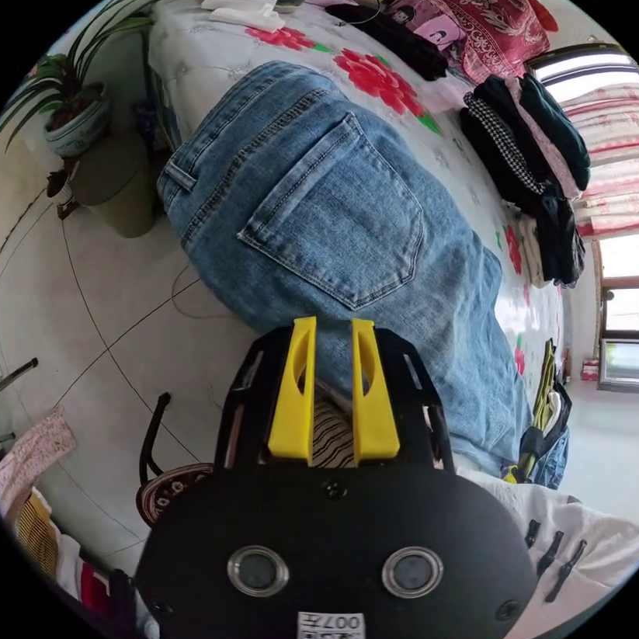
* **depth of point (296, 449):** 0.062 m.
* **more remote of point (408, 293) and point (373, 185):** Point (408, 293).
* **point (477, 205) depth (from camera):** 0.320 m.
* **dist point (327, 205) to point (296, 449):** 0.146 m.
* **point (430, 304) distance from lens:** 0.179 m.
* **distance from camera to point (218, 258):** 0.154 m.
